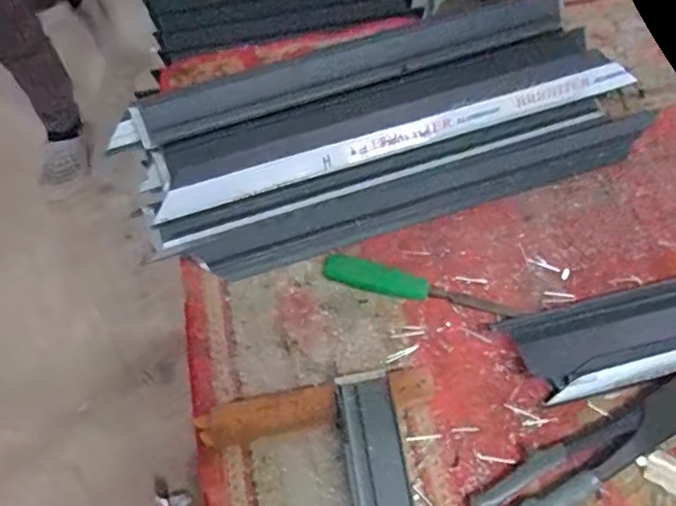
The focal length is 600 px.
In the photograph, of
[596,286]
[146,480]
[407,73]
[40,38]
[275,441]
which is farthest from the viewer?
[40,38]

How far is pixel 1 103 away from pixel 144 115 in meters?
1.248

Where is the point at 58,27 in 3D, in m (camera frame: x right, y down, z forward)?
(-0.765, -0.616, 1.653)

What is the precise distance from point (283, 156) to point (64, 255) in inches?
51.51

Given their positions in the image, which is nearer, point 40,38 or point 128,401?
point 128,401

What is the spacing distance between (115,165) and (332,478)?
1.288m

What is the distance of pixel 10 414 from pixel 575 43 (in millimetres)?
1346

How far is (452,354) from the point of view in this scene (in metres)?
0.611

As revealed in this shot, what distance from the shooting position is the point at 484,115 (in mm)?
672

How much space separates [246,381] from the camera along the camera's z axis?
0.605 meters

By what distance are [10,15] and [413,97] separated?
4.595ft

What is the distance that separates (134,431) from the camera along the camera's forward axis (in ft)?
4.472

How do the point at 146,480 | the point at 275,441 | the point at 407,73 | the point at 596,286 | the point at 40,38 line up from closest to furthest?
the point at 275,441
the point at 596,286
the point at 407,73
the point at 146,480
the point at 40,38

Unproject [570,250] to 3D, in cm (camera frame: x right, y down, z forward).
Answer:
(25.3, -0.2, 65.8)

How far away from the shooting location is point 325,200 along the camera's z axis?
65.8 centimetres

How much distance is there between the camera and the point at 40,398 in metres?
1.376

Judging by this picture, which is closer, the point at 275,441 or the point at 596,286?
the point at 275,441

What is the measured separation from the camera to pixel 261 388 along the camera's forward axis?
1.962ft

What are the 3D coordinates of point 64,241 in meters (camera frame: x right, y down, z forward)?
(-0.783, -0.033, 1.728)

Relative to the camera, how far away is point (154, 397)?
1.393 meters

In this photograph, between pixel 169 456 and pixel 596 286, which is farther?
pixel 169 456

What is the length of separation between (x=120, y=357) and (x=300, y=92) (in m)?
0.958

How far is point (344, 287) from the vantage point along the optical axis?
2.107ft
